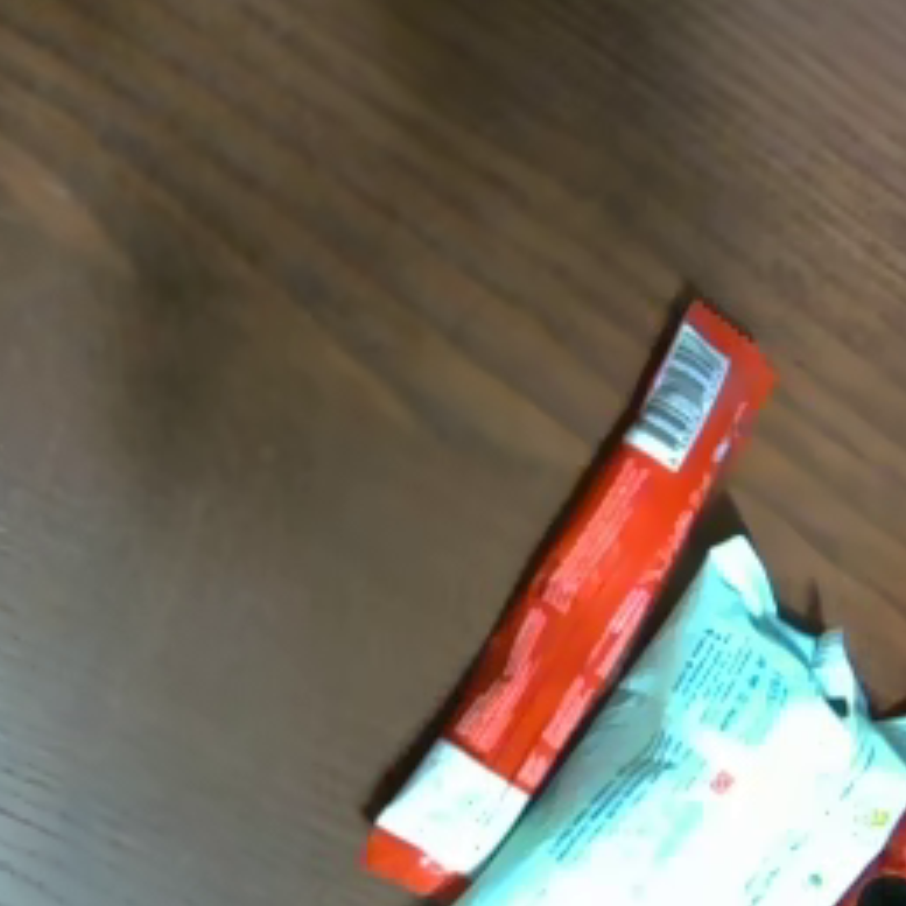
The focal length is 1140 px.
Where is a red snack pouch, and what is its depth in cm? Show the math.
Position in the image: (571, 624)
Endpoints: (411, 887), (744, 339)
Span in pixels = √((744 − 411)² + (887 − 339)²) = 641 px
Real span ≈ 15.4 cm
Distance = focal length × real span / span in pixels = 1140 × 15.4 / 641 = 27.4 cm
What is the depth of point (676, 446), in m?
0.268
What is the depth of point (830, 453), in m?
0.289
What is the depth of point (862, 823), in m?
0.268
